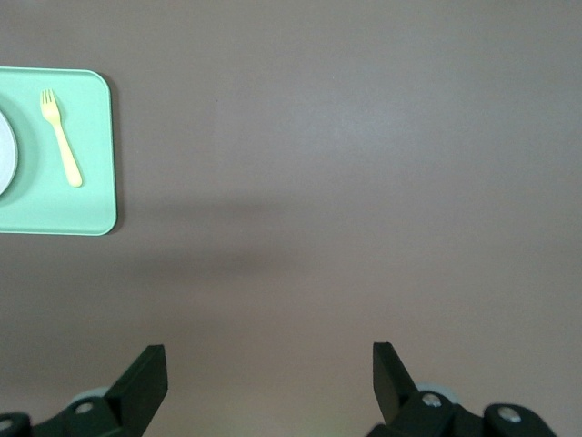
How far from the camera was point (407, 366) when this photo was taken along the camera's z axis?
2.107 ft

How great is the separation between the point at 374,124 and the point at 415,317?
34.4 cm

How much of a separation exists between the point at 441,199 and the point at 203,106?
1.385ft

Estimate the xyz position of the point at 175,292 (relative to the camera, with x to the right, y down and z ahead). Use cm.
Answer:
(-20.6, 12.8, 61.8)

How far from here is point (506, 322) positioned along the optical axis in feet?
2.063

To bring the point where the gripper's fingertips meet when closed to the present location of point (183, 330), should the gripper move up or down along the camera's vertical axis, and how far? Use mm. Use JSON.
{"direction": "down", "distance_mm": 138}

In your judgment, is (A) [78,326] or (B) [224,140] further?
(A) [78,326]

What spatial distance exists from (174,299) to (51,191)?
0.272m

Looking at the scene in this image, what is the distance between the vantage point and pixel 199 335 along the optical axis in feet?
2.072

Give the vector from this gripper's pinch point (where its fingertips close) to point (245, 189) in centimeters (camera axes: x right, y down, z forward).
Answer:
(-6.8, -11.0, 42.4)

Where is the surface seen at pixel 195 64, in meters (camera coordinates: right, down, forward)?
(-0.155, -0.246, 0.554)

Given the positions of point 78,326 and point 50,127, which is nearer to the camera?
point 50,127

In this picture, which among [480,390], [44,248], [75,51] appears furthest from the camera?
[480,390]

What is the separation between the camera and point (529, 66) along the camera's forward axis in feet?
1.820

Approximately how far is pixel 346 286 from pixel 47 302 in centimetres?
53.1

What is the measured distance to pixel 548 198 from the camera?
1.939ft

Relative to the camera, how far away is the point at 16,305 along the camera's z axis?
62.1 cm

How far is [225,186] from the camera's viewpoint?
58.7cm

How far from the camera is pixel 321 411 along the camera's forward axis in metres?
0.657

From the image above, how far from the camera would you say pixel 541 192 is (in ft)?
1.933

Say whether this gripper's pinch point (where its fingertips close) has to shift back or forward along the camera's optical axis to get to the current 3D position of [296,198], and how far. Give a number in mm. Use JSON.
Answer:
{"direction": "forward", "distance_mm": 427}

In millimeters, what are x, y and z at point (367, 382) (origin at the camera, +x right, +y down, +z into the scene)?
(138, 301, 647)

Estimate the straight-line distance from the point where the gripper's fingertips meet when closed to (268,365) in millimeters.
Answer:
521

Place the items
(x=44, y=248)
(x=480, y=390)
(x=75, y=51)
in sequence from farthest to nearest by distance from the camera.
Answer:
(x=480, y=390)
(x=44, y=248)
(x=75, y=51)

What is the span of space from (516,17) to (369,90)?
0.251 metres

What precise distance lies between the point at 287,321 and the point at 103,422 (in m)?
0.548
